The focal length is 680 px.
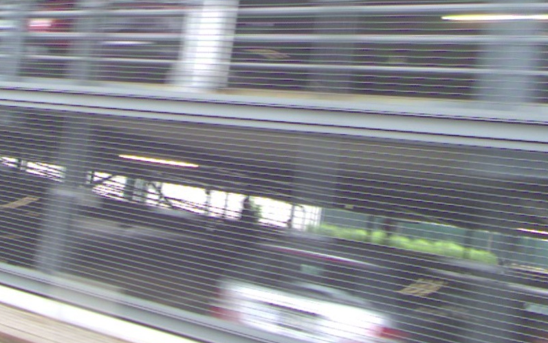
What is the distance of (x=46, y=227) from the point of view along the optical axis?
639 cm

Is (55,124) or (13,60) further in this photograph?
(55,124)

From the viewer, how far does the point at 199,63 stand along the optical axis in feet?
19.6

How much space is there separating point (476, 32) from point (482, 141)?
76cm

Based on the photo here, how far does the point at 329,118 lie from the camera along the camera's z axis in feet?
17.6

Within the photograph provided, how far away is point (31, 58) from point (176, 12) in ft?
5.98

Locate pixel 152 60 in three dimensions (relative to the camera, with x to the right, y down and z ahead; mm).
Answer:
(-1157, -1008, 6350)

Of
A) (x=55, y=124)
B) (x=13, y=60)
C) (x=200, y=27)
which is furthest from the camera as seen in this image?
(x=55, y=124)

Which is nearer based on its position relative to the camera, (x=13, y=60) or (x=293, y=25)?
(x=293, y=25)

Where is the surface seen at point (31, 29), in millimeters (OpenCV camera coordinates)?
(-2526, -1410, 6801)

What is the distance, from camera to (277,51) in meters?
5.75

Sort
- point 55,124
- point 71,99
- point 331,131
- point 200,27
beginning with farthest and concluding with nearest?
point 55,124 > point 71,99 > point 200,27 > point 331,131

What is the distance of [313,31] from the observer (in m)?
5.57

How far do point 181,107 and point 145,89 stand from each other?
0.65 meters

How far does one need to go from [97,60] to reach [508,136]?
12.3ft

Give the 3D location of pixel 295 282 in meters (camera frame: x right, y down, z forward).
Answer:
(0.15, 0.84, 5.41)

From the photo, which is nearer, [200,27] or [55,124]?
[200,27]

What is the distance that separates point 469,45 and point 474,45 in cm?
14

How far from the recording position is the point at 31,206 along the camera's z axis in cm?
653

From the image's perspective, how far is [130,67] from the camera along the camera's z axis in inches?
258

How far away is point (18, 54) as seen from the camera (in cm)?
712

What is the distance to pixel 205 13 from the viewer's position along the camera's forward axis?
6048 mm

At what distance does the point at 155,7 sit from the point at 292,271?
2.67 m
